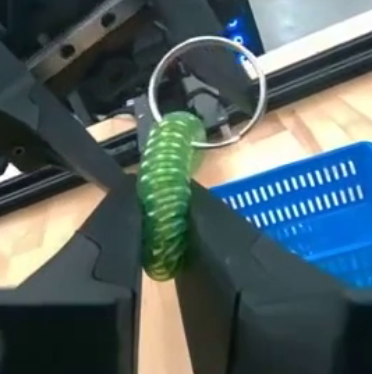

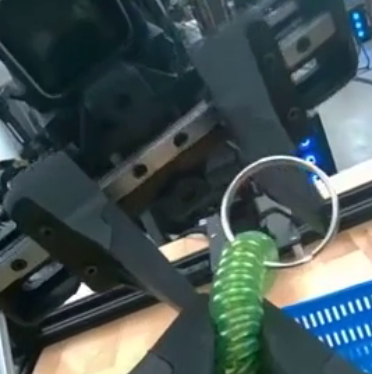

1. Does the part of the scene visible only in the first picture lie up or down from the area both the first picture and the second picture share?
down
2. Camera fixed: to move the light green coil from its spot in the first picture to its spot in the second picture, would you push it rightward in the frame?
yes
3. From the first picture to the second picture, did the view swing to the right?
no
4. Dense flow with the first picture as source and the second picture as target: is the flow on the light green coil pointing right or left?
right
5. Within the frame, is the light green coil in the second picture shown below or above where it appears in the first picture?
below
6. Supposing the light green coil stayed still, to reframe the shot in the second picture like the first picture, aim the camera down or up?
down
